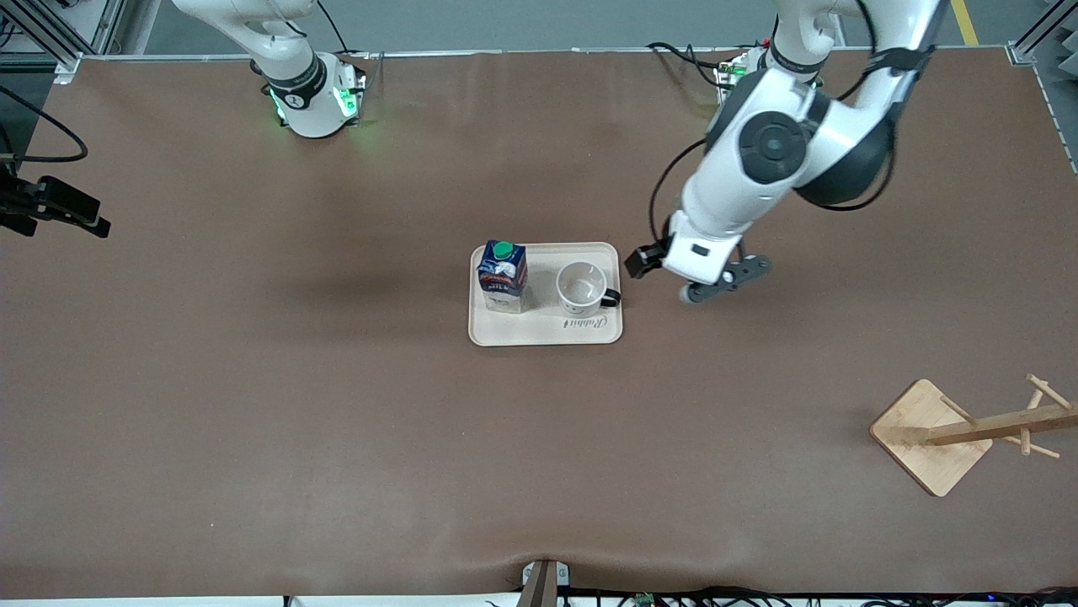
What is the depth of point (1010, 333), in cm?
108.9
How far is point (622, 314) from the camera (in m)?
1.109
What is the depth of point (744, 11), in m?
2.456
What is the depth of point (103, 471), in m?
1.031
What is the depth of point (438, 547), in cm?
97.3
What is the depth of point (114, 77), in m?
1.358
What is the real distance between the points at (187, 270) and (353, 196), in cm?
37.5
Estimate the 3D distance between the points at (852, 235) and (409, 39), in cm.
200.9
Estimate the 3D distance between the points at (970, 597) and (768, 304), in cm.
58.2
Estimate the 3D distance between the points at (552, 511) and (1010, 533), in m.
0.794
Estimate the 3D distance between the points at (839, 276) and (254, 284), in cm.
121.1
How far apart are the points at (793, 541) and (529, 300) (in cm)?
64.4
